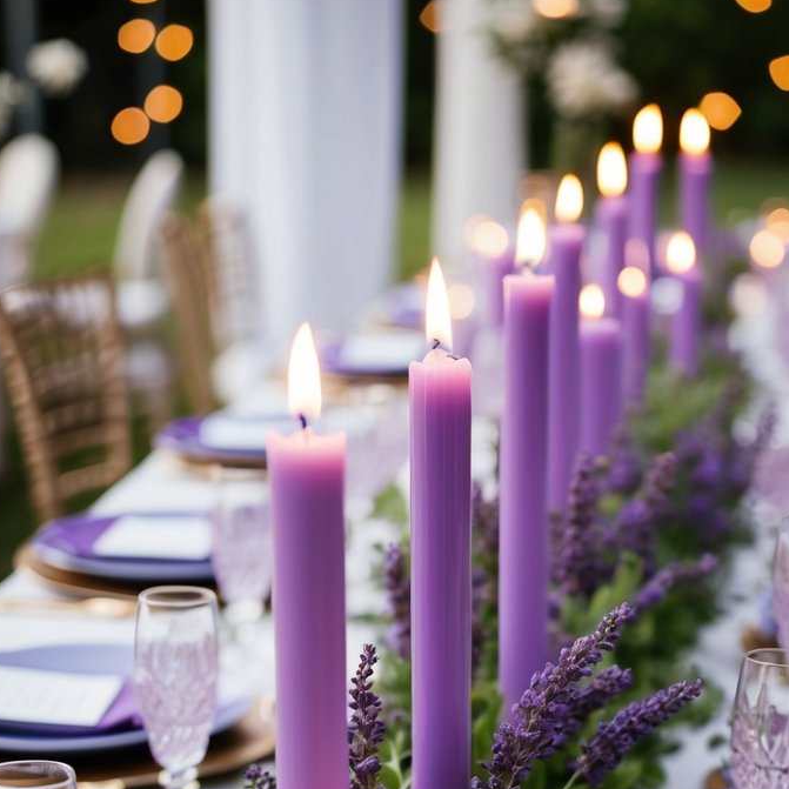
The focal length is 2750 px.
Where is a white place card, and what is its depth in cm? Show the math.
Location: (156, 539)
Edge pixels: (95, 542), (211, 539)
Size in the image = √((211 − 95)² + (542 − 539)²) = 116 px
Physical size ≈ 9.8 cm
Depth = focal length × physical size ÷ size in the image = 2750 × 9.8 ÷ 116 = 232.3 cm
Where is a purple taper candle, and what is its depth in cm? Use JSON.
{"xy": [313, 743], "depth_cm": 110.2}
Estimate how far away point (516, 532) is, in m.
1.51
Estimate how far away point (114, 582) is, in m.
2.26
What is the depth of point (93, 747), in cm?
174.2
